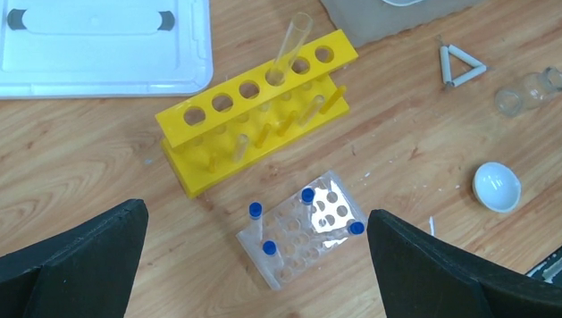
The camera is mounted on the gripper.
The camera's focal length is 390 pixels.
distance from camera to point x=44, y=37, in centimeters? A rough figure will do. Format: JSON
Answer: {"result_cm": 46}
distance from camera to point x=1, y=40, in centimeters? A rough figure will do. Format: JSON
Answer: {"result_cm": 44}
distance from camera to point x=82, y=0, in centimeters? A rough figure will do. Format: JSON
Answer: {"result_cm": 48}
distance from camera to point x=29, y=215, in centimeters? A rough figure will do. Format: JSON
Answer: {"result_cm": 41}
